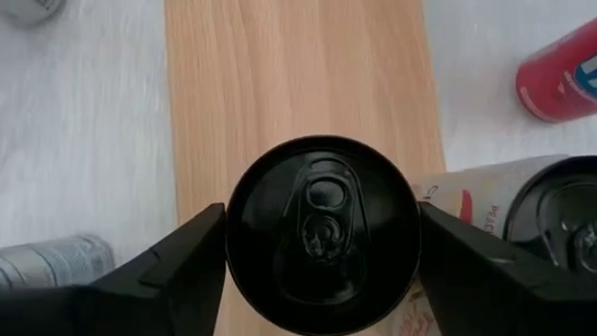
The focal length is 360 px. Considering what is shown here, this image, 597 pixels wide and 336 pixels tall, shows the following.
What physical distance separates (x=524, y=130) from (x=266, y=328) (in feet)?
0.896

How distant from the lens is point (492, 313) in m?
0.078

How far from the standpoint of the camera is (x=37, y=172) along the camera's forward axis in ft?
0.940

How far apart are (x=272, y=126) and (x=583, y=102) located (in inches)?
8.87

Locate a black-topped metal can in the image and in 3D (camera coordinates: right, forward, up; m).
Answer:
(322, 234), at (0.006, 0.097, -0.018)

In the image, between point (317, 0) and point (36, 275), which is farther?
point (317, 0)

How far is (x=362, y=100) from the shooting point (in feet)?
0.864

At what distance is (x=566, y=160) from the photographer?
4.06 inches

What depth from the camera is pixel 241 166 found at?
253mm

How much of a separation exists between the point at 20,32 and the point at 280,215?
0.333m

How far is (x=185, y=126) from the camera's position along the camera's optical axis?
9.94 inches

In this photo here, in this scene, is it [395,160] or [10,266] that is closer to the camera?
[10,266]

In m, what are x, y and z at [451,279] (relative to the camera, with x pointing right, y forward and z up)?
(0.039, 0.092, -0.029)

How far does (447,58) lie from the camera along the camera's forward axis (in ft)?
1.039

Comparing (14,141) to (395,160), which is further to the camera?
(14,141)

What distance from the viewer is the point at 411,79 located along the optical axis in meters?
0.267

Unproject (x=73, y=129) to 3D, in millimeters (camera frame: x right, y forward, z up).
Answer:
(-190, 291, 32)

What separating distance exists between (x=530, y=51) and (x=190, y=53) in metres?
0.296
